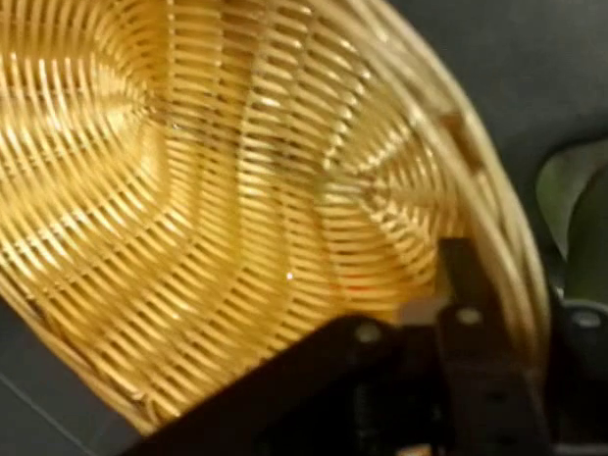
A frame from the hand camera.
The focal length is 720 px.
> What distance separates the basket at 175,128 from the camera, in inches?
9.2in.
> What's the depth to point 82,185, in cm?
23.4cm.
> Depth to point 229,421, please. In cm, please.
9.9cm.
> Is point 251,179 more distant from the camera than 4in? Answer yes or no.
Yes.
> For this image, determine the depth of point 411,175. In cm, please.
19.1cm.
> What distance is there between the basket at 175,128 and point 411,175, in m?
0.084m.
